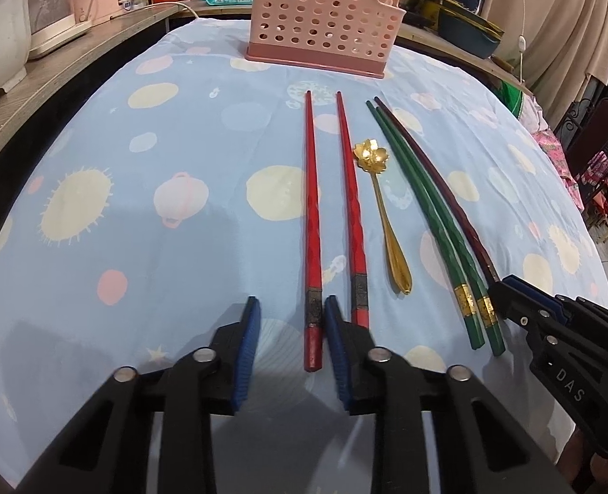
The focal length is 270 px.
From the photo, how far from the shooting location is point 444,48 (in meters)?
0.512

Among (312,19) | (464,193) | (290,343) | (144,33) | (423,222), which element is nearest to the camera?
(290,343)

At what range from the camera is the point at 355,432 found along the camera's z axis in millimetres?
103

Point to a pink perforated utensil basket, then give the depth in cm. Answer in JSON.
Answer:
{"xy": [321, 17], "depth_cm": 22.7}

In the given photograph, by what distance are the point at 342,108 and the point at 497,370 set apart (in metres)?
0.246

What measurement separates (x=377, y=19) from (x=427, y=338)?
33.6cm

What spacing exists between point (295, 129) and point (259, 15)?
0.174m

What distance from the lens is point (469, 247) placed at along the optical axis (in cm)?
17.0

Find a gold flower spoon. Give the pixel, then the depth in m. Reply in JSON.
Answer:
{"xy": [383, 206], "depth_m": 0.175}

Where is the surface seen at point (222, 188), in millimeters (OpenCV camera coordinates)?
(-50, -36, 161)

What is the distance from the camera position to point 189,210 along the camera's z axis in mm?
148

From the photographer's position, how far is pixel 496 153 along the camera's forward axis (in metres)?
0.251

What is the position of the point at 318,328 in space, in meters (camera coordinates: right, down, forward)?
(0.007, 0.038, 0.125)

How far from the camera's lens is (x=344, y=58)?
10.93 inches

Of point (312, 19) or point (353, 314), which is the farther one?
point (312, 19)

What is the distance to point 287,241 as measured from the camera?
0.149 meters

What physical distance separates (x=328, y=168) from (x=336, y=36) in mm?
205

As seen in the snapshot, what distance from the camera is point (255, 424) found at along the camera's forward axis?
0.325ft

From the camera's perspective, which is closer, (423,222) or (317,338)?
(317,338)
